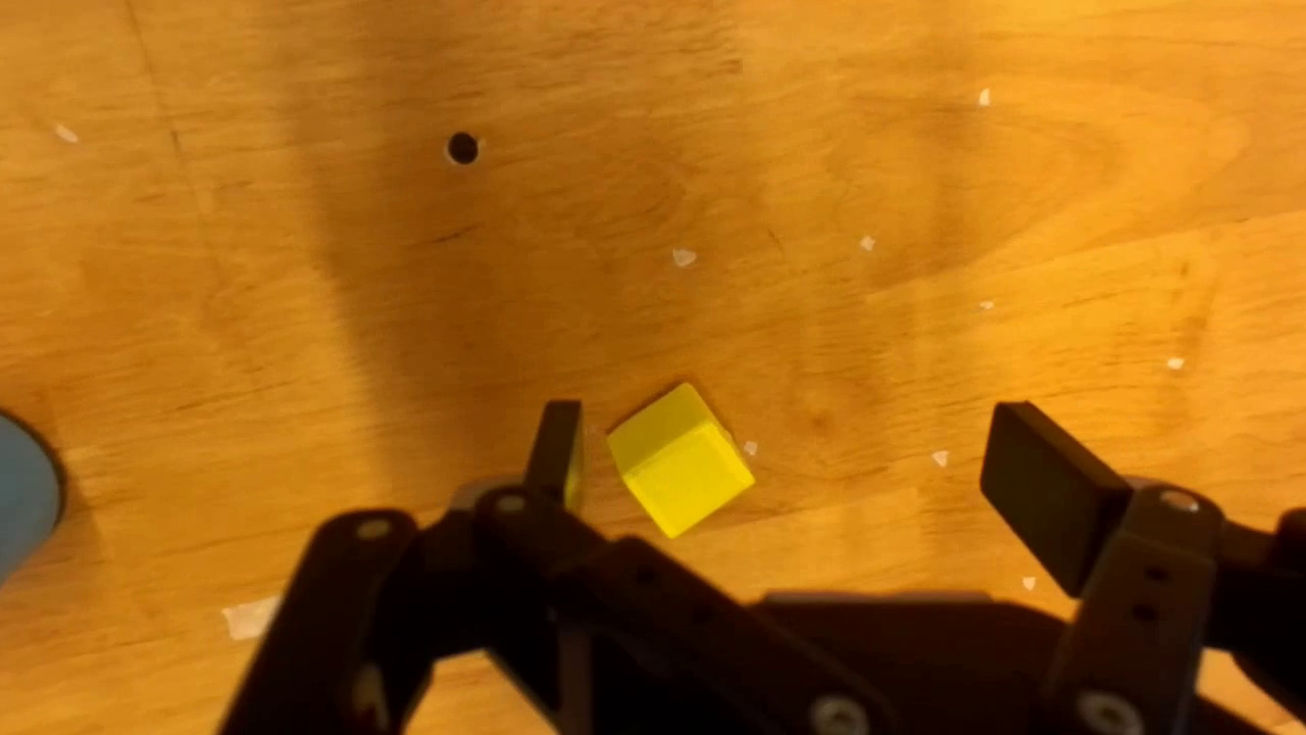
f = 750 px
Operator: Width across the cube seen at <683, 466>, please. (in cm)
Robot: 3.6cm
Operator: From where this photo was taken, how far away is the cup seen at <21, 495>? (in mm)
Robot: 224mm
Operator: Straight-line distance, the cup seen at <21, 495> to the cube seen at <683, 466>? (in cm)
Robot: 19.9cm
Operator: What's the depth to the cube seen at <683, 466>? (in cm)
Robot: 23.8cm
